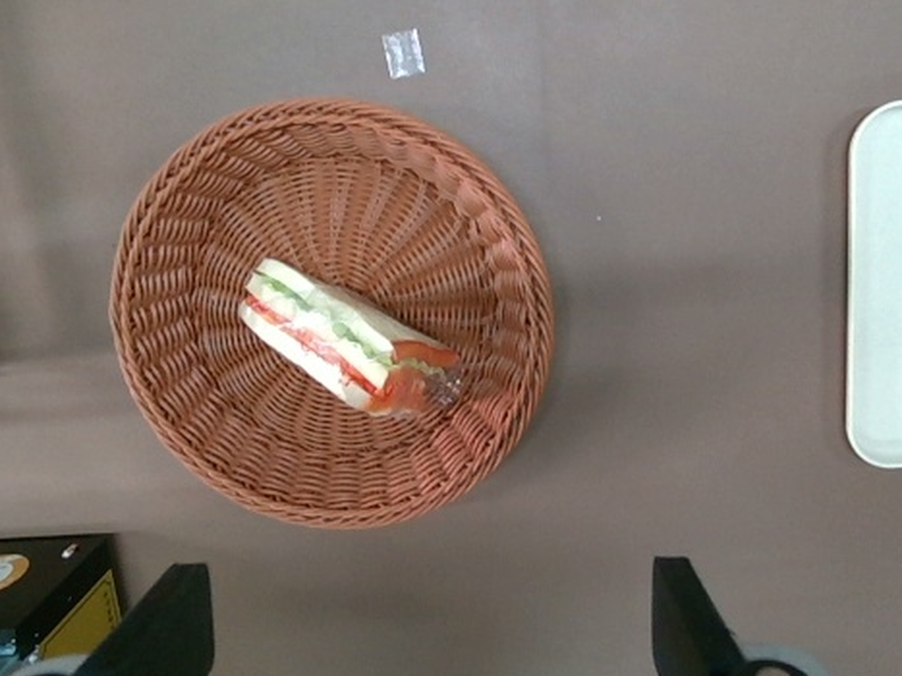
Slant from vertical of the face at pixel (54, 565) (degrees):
0
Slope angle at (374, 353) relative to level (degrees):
42
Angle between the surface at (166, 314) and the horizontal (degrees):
59
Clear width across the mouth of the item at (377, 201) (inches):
10.8
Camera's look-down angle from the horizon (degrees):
75
